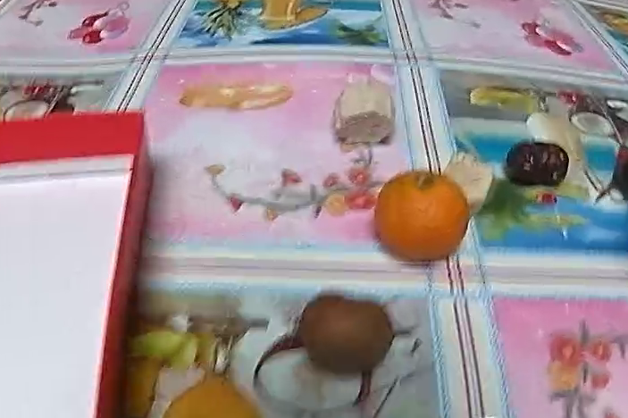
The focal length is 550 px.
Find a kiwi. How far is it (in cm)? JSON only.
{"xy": [342, 333], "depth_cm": 14.8}
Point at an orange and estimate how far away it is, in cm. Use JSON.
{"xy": [422, 208], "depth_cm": 17.2}
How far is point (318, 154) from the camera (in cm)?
22.6
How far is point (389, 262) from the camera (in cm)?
18.8
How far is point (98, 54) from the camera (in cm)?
28.8
